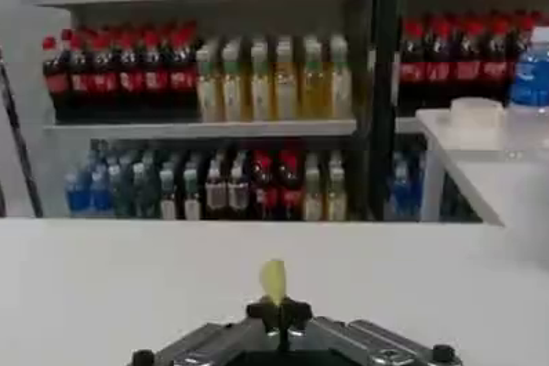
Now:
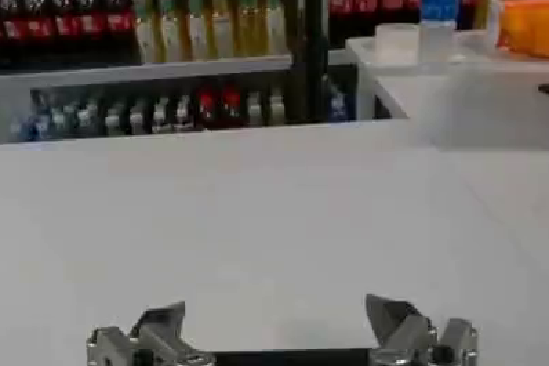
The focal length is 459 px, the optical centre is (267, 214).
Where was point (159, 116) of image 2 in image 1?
[213, 174]
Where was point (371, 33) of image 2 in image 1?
[446, 106]
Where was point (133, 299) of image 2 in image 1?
out of view
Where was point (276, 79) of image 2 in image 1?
[337, 142]
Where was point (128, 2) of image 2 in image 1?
[193, 60]
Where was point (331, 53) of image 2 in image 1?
[399, 121]
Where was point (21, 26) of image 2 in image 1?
[87, 80]
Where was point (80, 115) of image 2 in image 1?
[135, 167]
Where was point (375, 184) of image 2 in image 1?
[474, 321]
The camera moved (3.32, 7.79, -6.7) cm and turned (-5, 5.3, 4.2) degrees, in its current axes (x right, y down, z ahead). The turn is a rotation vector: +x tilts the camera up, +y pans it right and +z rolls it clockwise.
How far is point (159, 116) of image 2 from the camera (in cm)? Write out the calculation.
In image 1: (213, 174)
Lens distortion: small
Without the rotation = (213, 174) rotated by (5, -5.3, -4.2) degrees = (164, 138)
Parallax in y = 138 - 116 = 22 px
Pixels from centre = 138 - 214 = -76 px
Depth = (focal length × move down - pixels from centre × move ahead) / parallax = (459 × 7.79 - (-76) × (-6.7)) / 22 = (3575.61 - 509.2) / 22 = 3066.41 / 22 = 139.4 cm
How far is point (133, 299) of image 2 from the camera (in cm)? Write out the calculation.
In image 1: out of view, so can't triangulate
Estimated depth ≈ 35.3 cm
